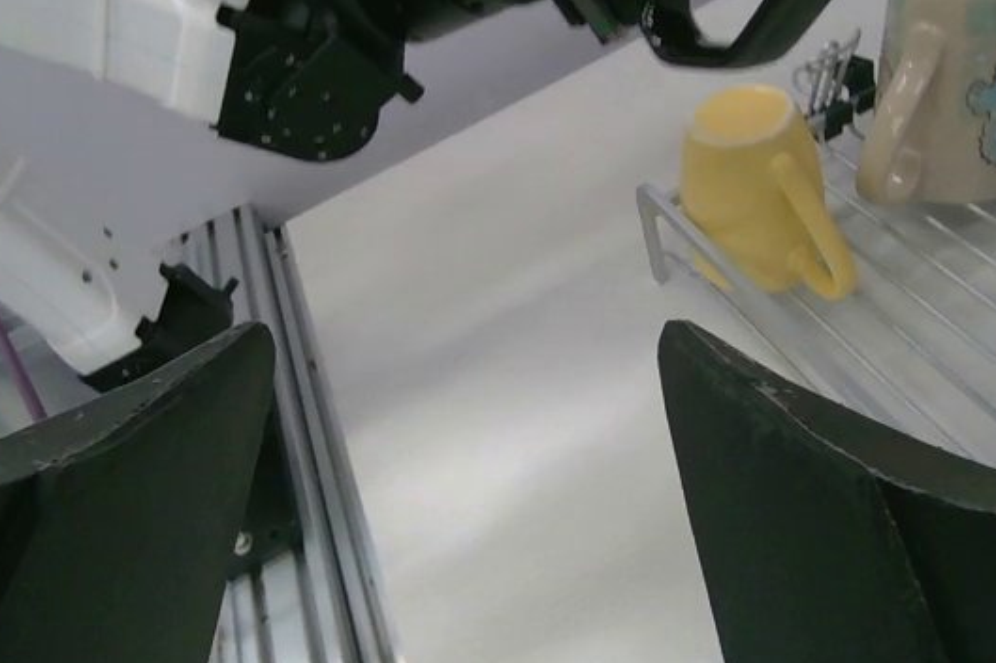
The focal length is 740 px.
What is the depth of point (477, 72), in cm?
77.7
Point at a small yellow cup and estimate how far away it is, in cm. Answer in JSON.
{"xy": [754, 176], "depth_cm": 37.9}
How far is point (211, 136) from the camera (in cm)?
72.7
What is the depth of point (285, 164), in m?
0.77
